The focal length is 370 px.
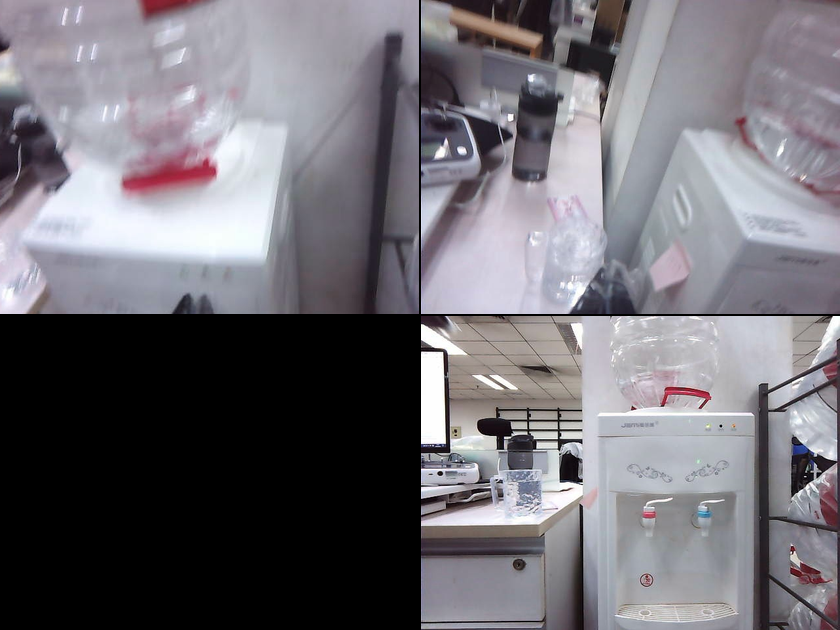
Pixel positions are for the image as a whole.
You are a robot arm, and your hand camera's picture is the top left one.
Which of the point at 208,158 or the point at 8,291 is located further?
the point at 8,291

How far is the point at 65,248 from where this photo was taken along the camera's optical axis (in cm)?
42.7

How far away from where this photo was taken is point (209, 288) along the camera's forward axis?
0.401 m

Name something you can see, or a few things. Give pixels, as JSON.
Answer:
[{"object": "big clear bottle", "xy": [118, 66]}]

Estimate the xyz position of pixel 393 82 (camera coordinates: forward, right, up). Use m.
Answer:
(0.485, 0.247, 0.099)

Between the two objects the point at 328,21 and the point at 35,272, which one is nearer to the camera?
the point at 328,21

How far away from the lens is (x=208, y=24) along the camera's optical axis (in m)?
0.329

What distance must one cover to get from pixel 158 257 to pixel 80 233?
0.105 meters

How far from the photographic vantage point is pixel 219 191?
17.67 inches

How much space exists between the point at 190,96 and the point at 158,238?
16.4 centimetres

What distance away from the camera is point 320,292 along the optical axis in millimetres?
824

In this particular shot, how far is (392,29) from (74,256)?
480 millimetres

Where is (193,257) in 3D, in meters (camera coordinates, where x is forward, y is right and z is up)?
(0.383, -0.017, -0.104)

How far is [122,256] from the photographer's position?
40.7 cm

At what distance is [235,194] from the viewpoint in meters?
0.442

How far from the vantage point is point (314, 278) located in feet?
2.628

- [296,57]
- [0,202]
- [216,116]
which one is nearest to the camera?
[216,116]

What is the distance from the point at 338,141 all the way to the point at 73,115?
414 millimetres
